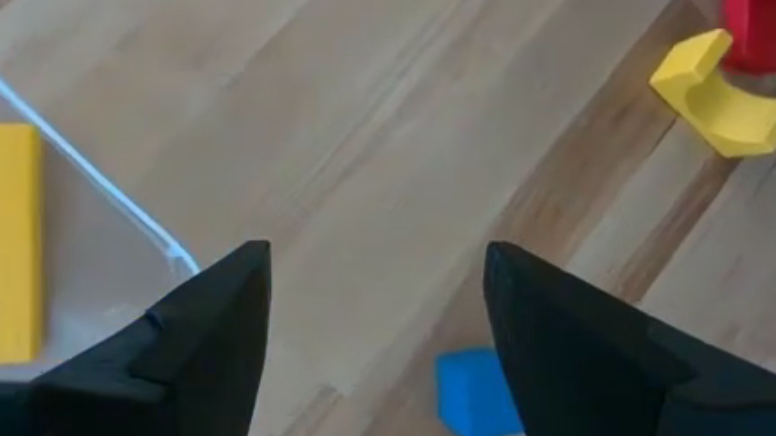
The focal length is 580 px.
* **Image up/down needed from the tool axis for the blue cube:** down
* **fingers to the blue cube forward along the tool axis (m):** 0.106
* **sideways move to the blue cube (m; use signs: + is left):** -0.052
